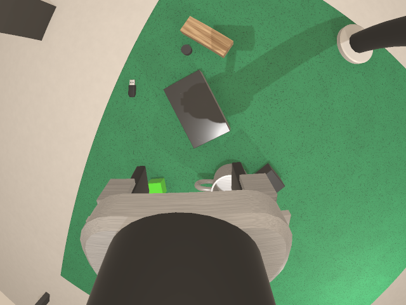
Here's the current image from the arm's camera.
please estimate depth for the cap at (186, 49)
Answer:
43.8 cm, roughly.
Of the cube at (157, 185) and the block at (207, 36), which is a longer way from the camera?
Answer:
I think the cube.
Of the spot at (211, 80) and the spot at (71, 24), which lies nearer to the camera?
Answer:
I'd say the spot at (211, 80).
